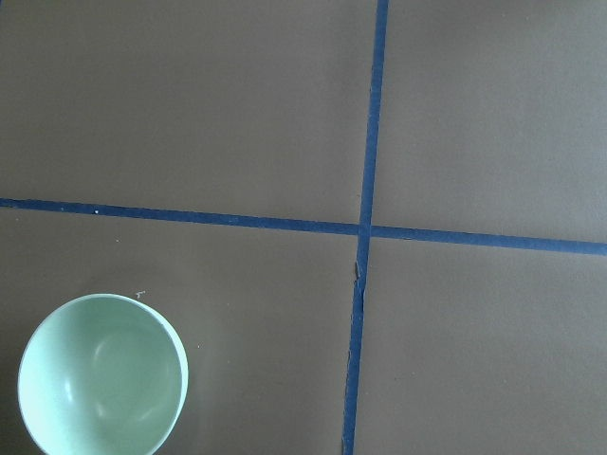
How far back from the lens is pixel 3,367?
The depth is 40.6 centimeters.
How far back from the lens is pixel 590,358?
The depth is 36.0 centimeters.
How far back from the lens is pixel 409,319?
The depth is 37.7 centimeters.
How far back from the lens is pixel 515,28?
The depth is 39.7 centimeters.
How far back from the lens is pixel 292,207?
The depth is 39.8 centimeters.
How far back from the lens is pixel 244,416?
The depth is 38.1 centimeters.
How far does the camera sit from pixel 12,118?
I'd say 43.4 centimeters.
